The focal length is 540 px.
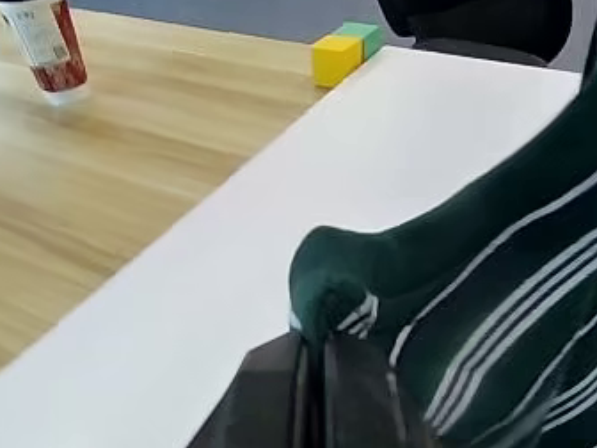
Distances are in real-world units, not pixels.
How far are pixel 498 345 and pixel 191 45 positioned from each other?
0.757 meters

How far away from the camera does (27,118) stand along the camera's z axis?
0.645 metres

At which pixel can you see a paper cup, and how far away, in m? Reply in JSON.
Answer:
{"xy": [39, 27], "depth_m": 0.628}

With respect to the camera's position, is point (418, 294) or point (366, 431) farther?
point (418, 294)

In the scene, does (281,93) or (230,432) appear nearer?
(230,432)

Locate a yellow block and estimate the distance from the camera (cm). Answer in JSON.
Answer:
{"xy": [340, 57], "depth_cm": 67.0}

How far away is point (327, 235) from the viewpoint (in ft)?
0.346

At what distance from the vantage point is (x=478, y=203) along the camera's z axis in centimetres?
11.0

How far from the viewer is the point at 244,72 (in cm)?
71.6

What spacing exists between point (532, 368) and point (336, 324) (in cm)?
5.5

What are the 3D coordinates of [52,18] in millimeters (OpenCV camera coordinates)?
(-271, -223, 628)

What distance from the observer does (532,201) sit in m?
0.112

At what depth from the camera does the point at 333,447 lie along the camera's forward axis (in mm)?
62

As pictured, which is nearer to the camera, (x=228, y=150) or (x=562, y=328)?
(x=562, y=328)

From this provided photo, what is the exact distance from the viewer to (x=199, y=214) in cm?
48.0

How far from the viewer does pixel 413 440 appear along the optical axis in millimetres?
62

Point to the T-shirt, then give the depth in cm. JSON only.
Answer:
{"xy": [571, 361], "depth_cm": 13.1}

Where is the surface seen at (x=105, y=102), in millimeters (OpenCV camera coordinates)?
(-232, -144, 671)
